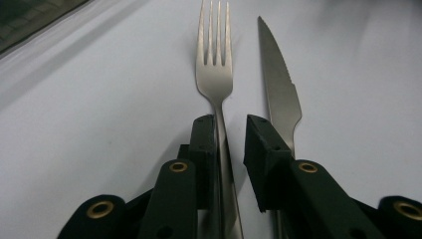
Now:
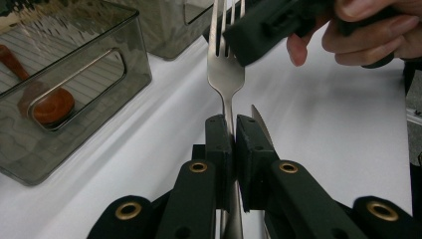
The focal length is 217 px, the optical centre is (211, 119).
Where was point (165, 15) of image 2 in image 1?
out of view
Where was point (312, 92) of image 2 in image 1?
[330, 10]
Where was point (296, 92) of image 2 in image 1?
[311, 8]
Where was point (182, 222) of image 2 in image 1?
on the gripper
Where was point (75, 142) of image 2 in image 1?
[13, 34]
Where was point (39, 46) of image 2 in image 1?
out of view
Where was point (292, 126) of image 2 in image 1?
[306, 44]
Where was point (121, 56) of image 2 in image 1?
out of view
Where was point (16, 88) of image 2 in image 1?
out of view
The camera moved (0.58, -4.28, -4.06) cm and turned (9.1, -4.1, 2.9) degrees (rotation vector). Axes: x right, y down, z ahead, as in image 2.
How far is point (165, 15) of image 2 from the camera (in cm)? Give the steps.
Same point in image 1: out of view, so can't triangulate
Estimated depth ≈ 22.7 cm
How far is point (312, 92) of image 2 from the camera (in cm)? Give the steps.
Same point in image 1: (330, 10)
Lens distortion: small
With the camera's turn undone = (330, 10) rotated by (-9.1, 4.1, -2.9) degrees = (337, 41)
Disparity in y = 41 - 92 = -51 px
Pixels from centre = 41 - 119 = -78 px
Depth = (focal length × move down - pixels from centre × move ahead) / disparity = (217 × (-4.28) - (-78) × (-4.06)) / (-51) = (-928.76 - 316.68) / (-51) = -1245.44 / (-51) = 24.4 cm
